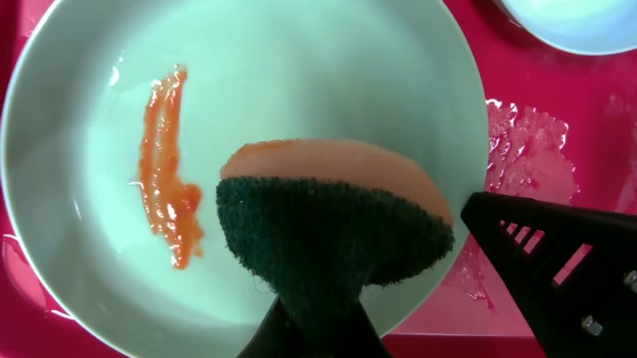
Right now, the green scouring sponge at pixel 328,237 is 3 cm from the gripper tips.
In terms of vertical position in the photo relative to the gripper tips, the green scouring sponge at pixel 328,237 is further up.
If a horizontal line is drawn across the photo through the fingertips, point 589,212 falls above it.
